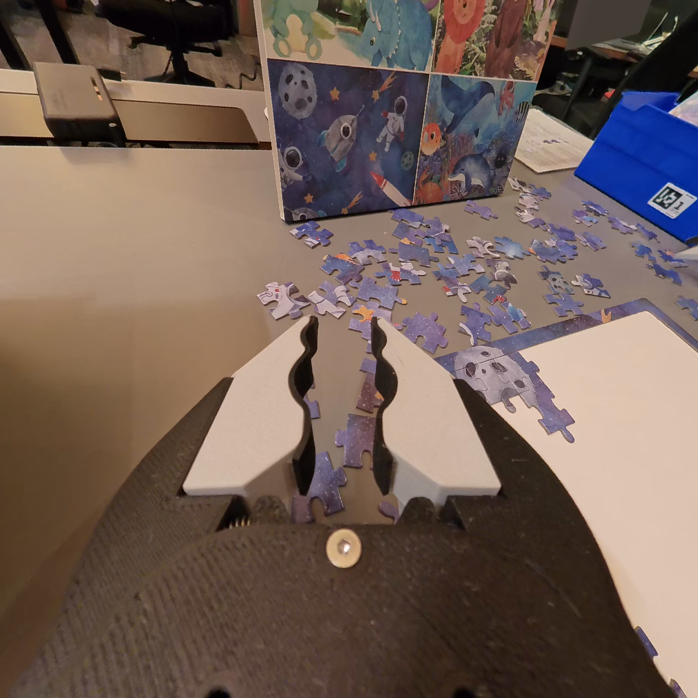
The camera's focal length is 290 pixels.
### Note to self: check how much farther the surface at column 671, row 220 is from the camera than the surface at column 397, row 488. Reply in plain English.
About 0.34 m.

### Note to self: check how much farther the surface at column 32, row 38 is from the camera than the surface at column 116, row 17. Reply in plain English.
0.66 m more distance.

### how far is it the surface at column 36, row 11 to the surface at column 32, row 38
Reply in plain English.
About 0.61 m, straight-line.

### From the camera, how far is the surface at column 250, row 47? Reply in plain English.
Depth: 2.72 m.

